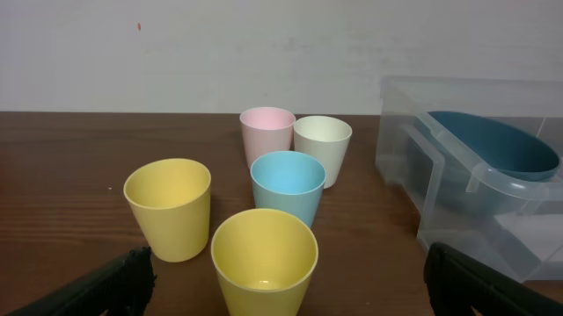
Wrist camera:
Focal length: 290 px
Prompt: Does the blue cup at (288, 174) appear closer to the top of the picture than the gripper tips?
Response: yes

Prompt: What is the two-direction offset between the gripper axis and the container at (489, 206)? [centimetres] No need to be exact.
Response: 17 to the right, 7 down

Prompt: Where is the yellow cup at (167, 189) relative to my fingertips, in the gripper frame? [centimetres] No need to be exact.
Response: 12 to the left, 8 down, 18 forward

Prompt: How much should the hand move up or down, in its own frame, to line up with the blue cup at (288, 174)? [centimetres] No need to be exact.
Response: 9 down

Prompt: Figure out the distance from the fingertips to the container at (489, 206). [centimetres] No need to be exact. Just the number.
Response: 23

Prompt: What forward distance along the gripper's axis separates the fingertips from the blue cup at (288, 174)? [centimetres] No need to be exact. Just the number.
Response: 21

